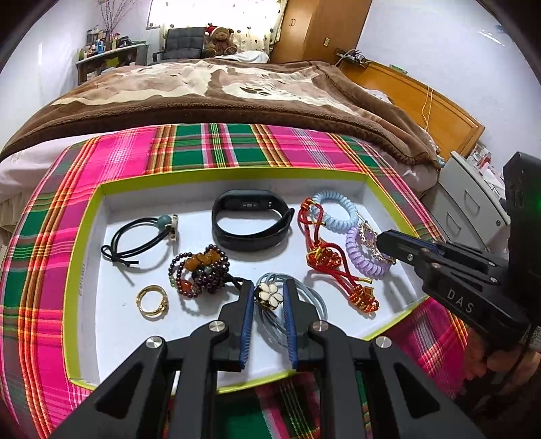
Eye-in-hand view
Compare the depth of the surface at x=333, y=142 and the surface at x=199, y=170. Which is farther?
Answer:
surface at x=333, y=142
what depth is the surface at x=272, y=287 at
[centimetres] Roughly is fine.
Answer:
13
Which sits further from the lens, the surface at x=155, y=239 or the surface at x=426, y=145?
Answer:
surface at x=426, y=145
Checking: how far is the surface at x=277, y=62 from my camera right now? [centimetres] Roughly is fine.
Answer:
171
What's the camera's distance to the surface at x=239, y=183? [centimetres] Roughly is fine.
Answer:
18
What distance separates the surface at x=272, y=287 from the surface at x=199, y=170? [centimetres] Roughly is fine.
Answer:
11
